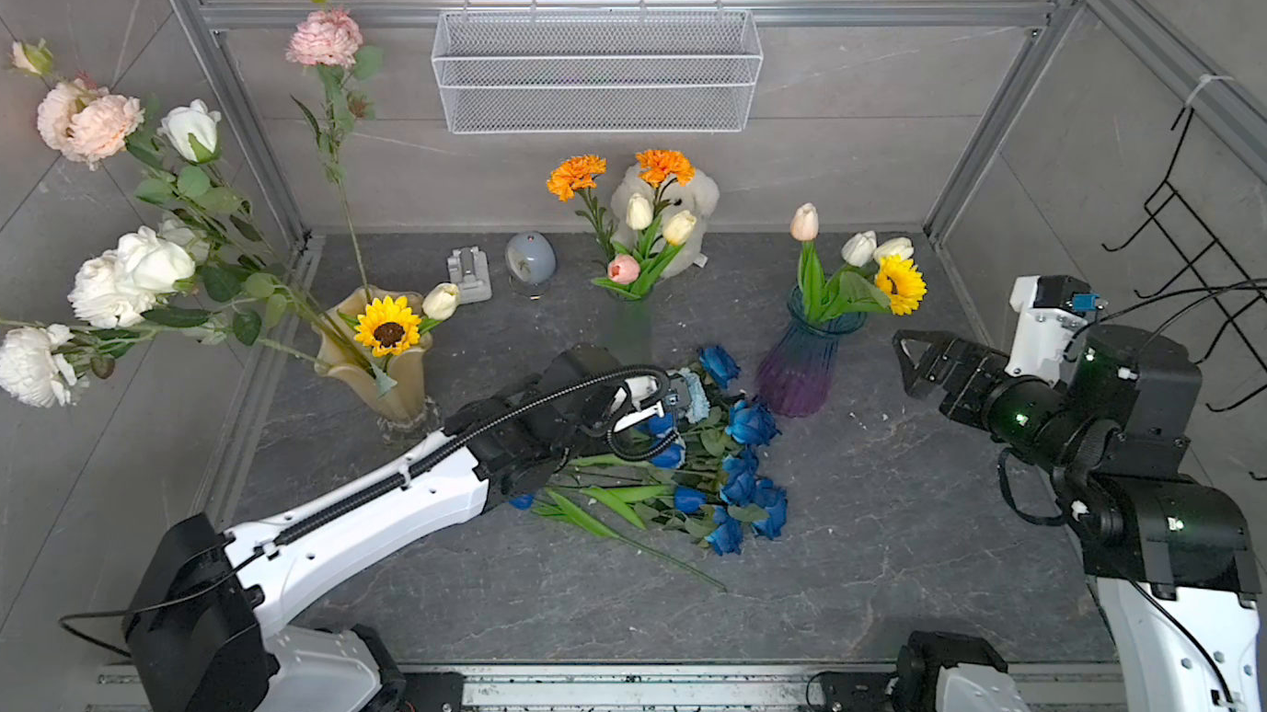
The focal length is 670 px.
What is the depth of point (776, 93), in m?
1.051
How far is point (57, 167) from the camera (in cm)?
71.5
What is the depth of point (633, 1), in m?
0.923
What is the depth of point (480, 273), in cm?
115.5
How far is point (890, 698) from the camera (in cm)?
74.4
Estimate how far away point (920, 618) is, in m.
0.817
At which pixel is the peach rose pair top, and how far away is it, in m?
(84, 120), 0.625 m
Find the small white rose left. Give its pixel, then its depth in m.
(28, 363), 0.526 m
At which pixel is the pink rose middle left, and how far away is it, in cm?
(324, 38), 74.8 cm
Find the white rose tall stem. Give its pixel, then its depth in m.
(191, 127), 0.702 m
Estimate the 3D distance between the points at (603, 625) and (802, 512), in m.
0.305
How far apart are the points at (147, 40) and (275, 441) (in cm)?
56.2
